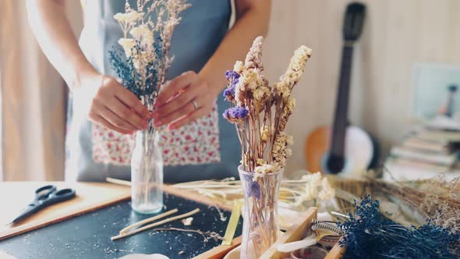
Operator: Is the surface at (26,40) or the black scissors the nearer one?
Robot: The black scissors.
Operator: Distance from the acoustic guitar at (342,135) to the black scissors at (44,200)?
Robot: 1.81 m.
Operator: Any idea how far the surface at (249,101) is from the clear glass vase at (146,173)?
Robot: 0.42 m.
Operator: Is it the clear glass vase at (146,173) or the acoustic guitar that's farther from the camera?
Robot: The acoustic guitar.
